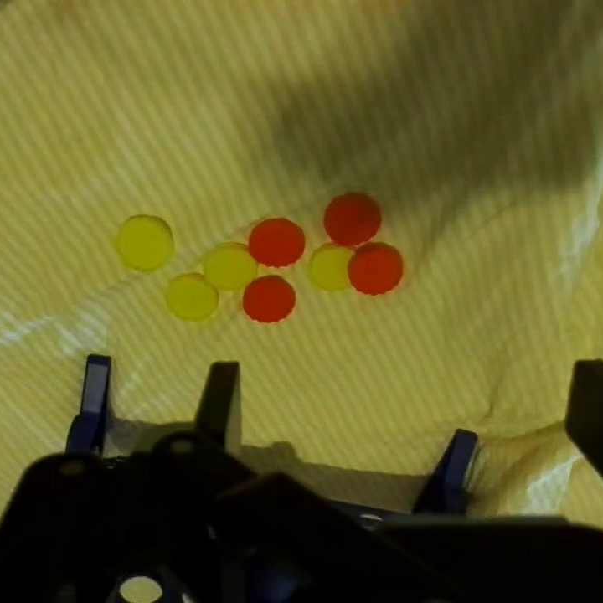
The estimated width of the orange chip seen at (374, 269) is 3.2 centimetres.
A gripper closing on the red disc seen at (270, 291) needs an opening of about 3.1 centimetres.
